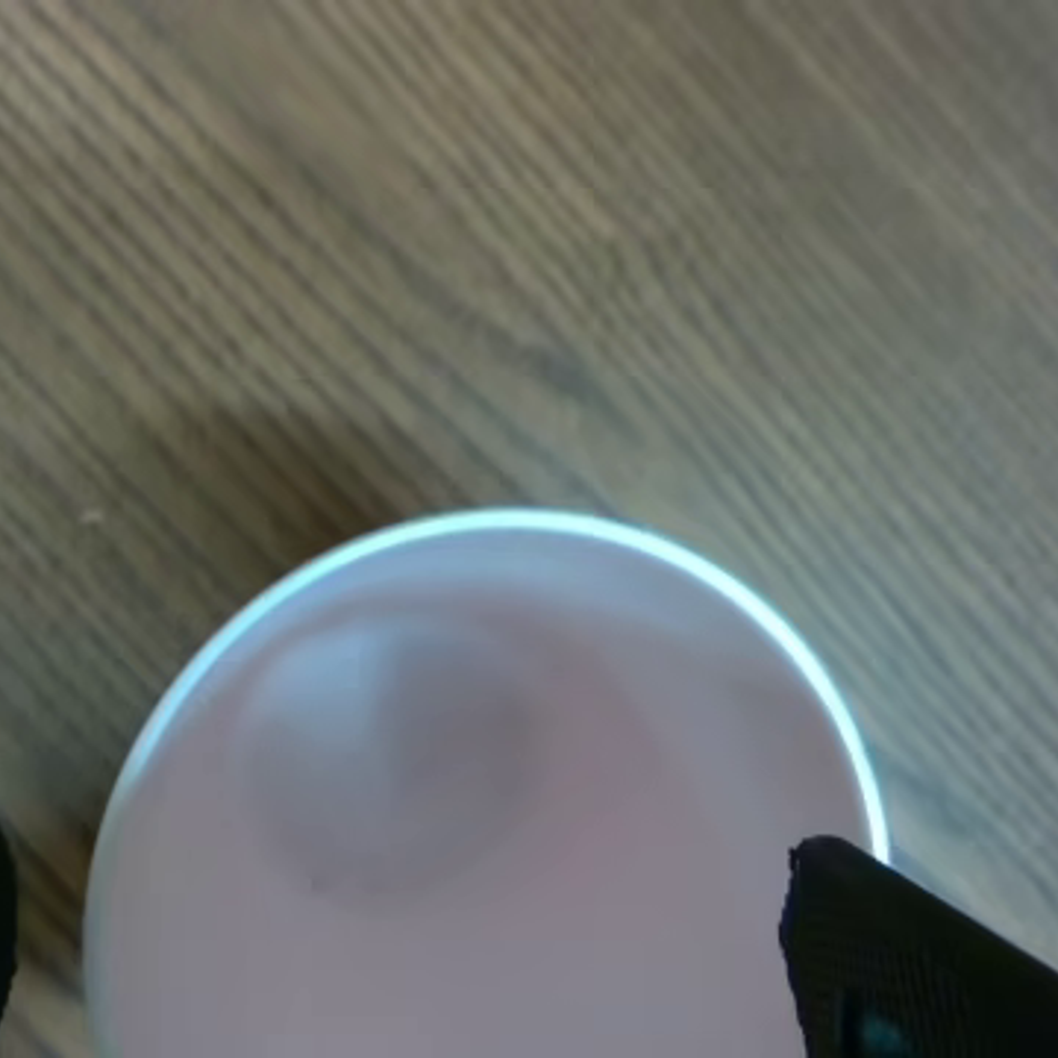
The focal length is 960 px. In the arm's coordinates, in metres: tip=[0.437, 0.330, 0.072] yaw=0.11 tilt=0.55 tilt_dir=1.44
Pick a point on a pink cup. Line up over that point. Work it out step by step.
Pink cup: pixel (477, 794)
Spot straight below the gripper: (344, 756)
Error right in the picture ≈ 0.023 m
Error up in the picture ≈ -0.007 m
Picture right, in the arm's axes = (cos(yaw), sin(yaw)) = (cos(0.11), sin(0.11)) = (0.994, 0.110)
Picture up, in the arm's axes = (-sin(yaw), cos(yaw)) = (-0.110, 0.994)
Move = error right * picture right + error up * picture up = 0.023 * (0.994, 0.110) + (-0.007) * (-0.110, 0.994) = (0.024, -0.004) m
Goal = tip + move = (0.437, 0.330) + (0.024, -0.004) = (0.461, 0.326) m
Distance to move = sqrt(0.024^2 + (-0.004)^2) = 0.024 m
Lined up already (within 0.02 m)? 0.024 >= 0.02, so no
